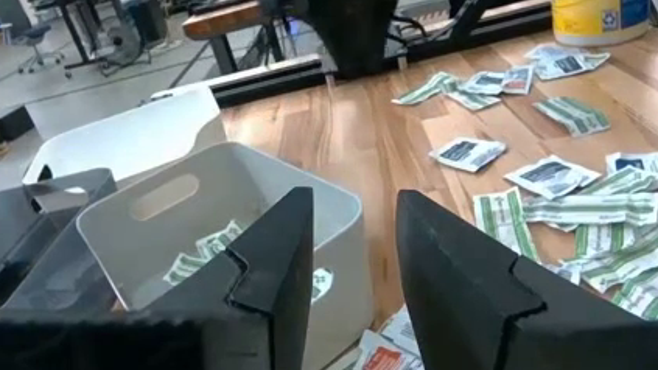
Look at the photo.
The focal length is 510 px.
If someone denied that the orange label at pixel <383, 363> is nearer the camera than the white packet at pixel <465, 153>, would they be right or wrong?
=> wrong
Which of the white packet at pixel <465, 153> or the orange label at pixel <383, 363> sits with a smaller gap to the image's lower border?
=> the orange label
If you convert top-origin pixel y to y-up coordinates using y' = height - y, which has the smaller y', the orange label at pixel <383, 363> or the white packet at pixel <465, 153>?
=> the orange label
